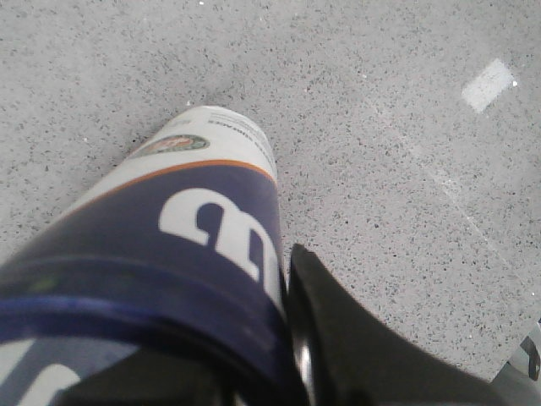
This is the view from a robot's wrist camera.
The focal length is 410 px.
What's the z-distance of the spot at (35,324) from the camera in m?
0.071
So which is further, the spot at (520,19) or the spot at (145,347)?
spot at (520,19)
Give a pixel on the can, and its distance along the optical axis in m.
(203,229), 0.094 m
